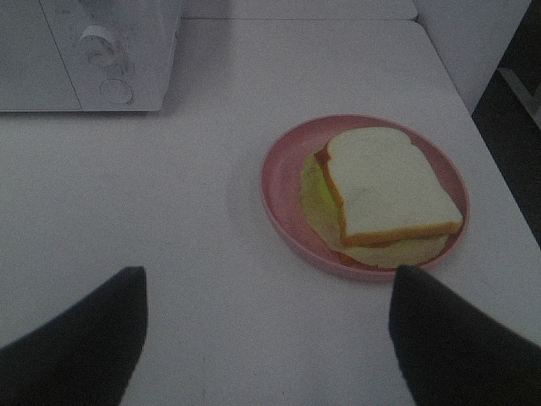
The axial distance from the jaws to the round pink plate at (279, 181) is 32.7 cm.
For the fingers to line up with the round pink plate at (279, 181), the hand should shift 1.6 cm right.
